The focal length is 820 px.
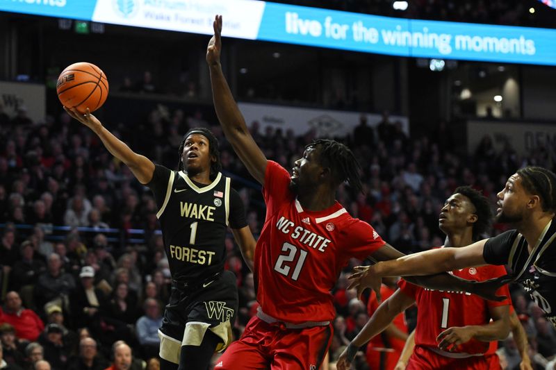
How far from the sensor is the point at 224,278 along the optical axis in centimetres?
616

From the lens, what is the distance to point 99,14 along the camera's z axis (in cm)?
1766

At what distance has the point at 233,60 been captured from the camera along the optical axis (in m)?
22.0

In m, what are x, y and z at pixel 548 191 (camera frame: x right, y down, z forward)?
(1.59, 0.04, 4.81)

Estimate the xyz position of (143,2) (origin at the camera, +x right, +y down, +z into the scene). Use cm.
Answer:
(-300, -408, 1831)

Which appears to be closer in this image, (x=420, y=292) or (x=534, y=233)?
(x=534, y=233)

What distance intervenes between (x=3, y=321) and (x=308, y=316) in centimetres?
624

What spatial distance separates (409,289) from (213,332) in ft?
5.11

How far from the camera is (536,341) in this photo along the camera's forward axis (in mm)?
13672

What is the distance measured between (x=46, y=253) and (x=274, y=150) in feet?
23.4

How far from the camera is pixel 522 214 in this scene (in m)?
4.80

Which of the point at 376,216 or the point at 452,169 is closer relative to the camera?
the point at 376,216

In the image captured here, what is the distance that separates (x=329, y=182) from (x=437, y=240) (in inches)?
463

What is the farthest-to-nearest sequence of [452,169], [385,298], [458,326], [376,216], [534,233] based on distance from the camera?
[452,169], [376,216], [385,298], [458,326], [534,233]

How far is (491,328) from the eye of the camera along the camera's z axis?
5.94m

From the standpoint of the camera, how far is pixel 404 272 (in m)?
5.16

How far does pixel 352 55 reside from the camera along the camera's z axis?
2525 cm

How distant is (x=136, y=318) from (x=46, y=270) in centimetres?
139

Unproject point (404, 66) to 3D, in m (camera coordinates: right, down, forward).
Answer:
(3.80, -3.56, 24.72)

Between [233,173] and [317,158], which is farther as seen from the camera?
[233,173]

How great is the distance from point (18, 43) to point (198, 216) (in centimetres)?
1578

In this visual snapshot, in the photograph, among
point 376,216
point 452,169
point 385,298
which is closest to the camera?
point 385,298

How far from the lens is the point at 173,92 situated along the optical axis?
23062mm
